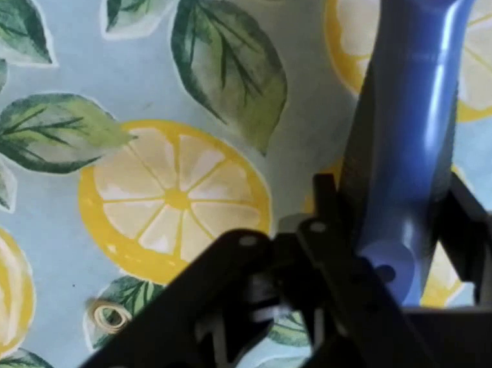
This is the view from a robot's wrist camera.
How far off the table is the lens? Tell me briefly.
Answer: It's 6.8 inches up.
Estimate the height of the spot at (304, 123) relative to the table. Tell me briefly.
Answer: It's 0.0 inches up.
